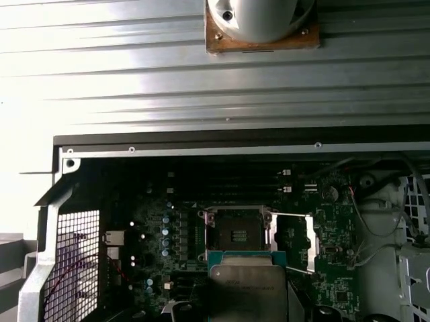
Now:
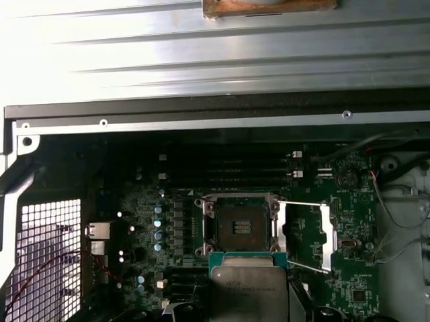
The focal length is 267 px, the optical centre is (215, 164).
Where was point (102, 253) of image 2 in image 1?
[117, 258]
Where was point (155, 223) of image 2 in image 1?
[163, 231]
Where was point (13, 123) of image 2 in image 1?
[60, 148]
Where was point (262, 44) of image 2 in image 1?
[256, 76]
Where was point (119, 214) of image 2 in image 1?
[131, 223]
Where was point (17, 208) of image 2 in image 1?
[57, 216]
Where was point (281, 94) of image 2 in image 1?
[268, 130]
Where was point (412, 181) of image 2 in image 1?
[387, 195]
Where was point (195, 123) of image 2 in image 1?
[203, 151]
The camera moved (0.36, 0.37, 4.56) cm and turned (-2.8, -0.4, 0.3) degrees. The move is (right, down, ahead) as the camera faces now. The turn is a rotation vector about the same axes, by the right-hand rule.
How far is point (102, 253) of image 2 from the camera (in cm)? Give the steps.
In image 1: (117, 258)
Lens distortion: small
Without the rotation = (117, 258) rotated by (2.8, 0.4, -0.3) degrees = (121, 244)
Parallax in x = 121 - 102 = 19 px
Pixels from centre = 121 - 215 = -94 px
Depth = (focal length * move right - pixels from centre * move ahead) / parallax = (267 * 0.36 - (-94) * 4.56) / 19 = (96.12 - (-428.64)) / 19 = 524.76 / 19 = 27.6 cm
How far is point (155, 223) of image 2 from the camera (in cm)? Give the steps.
In image 1: (163, 231)
Lens distortion: small
Without the rotation = (163, 231) rotated by (2.8, 0.4, -0.3) degrees = (166, 217)
Parallax in x = 166 - 155 = 11 px
Pixels from centre = 166 - 215 = -49 px
Depth = (focal length * move right - pixels from centre * move ahead) / parallax = (267 * 0.36 - (-49) * 4.56) / 11 = (96.12 - (-223.44)) / 11 = 319.56 / 11 = 29.1 cm
